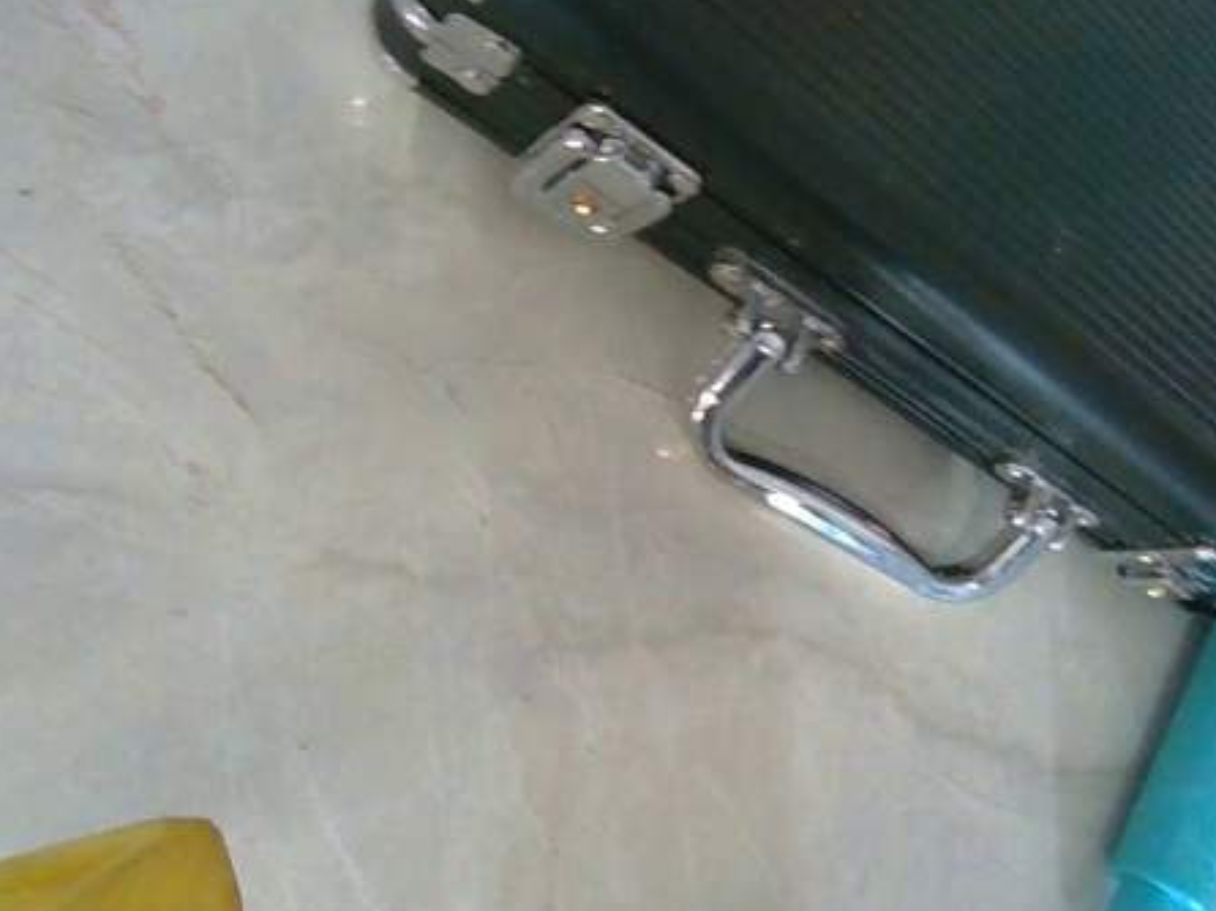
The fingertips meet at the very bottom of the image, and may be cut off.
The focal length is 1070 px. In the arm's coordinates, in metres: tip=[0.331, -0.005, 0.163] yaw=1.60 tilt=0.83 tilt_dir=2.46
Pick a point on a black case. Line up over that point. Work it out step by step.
Black case: at (1064, 96)
Where the gripper would land: (337, 739)
Gap right in the image ≈ 0.136 m
Gap up in the image ≈ 0.141 m
Image right, in the arm's axes = (cos(yaw), sin(yaw)) = (cos(1.60), sin(1.60)) = (-0.029, 1.000)
Image up, in the arm's axes = (-sin(yaw), cos(yaw)) = (-1.000, -0.029)
Move = gap right × image right + gap up × image up = 0.136 × (-0.029, 1.000) + 0.141 × (-1.000, -0.029) = (-0.145, 0.132) m
New position = tip + move = (0.331, -0.005) + (-0.145, 0.132) = (0.186, 0.127) m
Distance to move = √((-0.145)² + 0.132²) = 0.196 m
Already lined up (within 0.02 m)? 0.196 ≥ 0.02, so no
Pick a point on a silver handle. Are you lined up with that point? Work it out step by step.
Silver handle: at (772, 345)
Where the gripper would land: (337, 739)
Gap right in the image ≈ 0.080 m
Gap up in the image ≈ 0.083 m
Image right, in the arm's axes = (cos(yaw), sin(yaw)) = (cos(1.60), sin(1.60)) = (-0.029, 1.000)
Image up, in the arm's axes = (-sin(yaw), cos(yaw)) = (-1.000, -0.029)
Move = gap right × image right + gap up × image up = 0.080 × (-0.029, 1.000) + 0.083 × (-1.000, -0.029) = (-0.085, 0.078) m
New position = tip + move = (0.331, -0.005) + (-0.085, 0.078) = (0.246, 0.073) m
Distance to move = √((-0.085)² + 0.078²) = 0.115 m
Lined up (within 0.02 m)? 0.115 ≥ 0.02, so no
